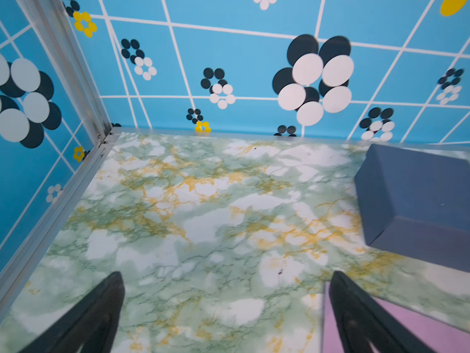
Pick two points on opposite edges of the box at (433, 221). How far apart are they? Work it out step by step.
Physical size: about 14.7 cm
Opposite edges: (423, 260), (450, 157)
Size in the image = sqrt((450 - 423)^2 + (260 - 157)^2) = 106 px
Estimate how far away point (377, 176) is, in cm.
30.8
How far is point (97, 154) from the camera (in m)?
0.446
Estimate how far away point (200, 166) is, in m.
0.401
